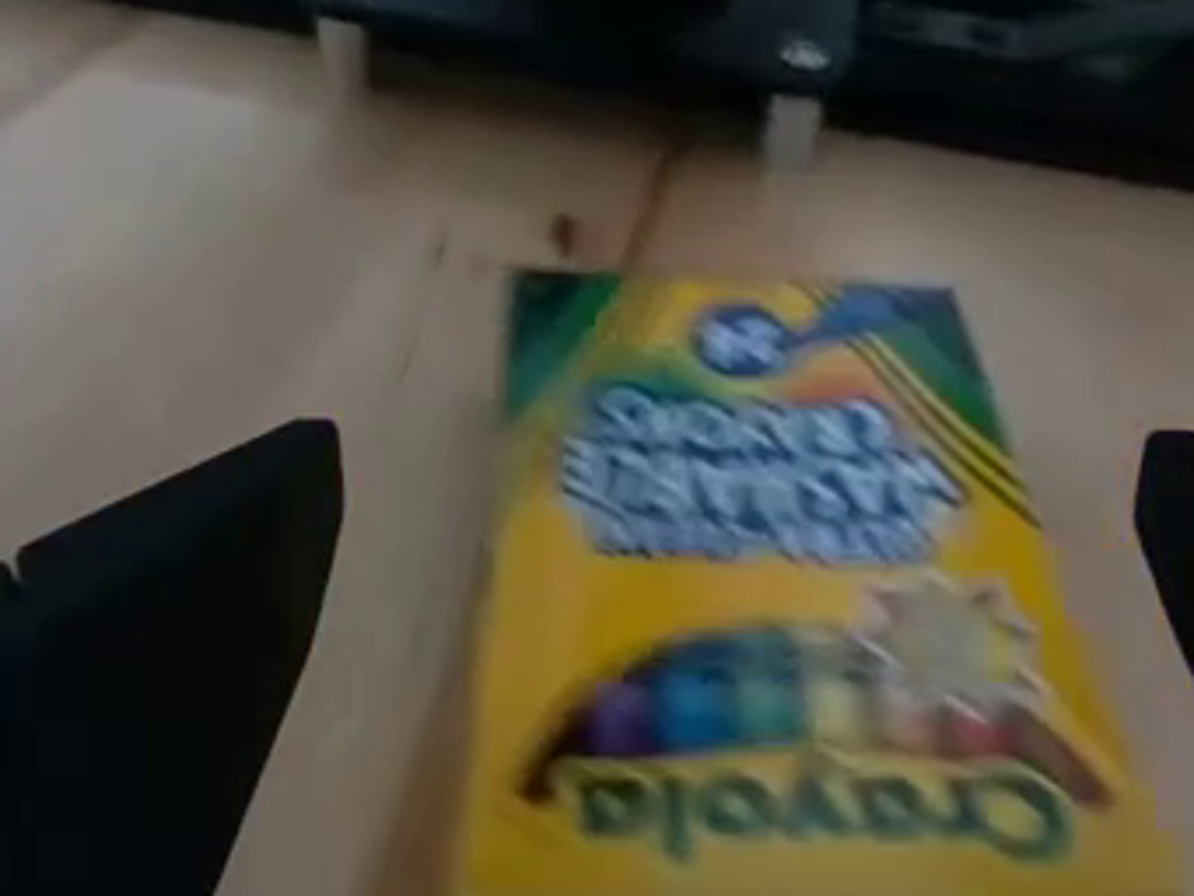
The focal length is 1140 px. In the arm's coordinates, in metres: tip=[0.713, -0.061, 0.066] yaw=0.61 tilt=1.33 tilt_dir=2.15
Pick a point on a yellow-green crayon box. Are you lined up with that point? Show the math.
Yellow-green crayon box: at (775, 600)
Going straight down, the gripper lands at: (725, 678)
Offset right in the picture: about 0.007 m
Offset up in the picture: about 0.011 m
Picture right, in the arm's axes = (cos(yaw), sin(yaw)) = (cos(0.61), sin(0.61)) = (0.820, 0.573)
Picture up, in the arm's axes = (-sin(yaw), cos(yaw)) = (-0.573, 0.820)
Move = offset right * picture right + offset up * picture up = 0.007 * (0.820, 0.573) + 0.011 * (-0.573, 0.820) = (-0.001, 0.013) m
New position = tip + move = (0.713, -0.061) + (-0.001, 0.013) = (0.712, -0.048) m
Distance to move = sqrt((-0.001)^2 + 0.013^2) = 0.013 m
Lined up (within 0.02 m)? 0.013 < 0.02, so yes
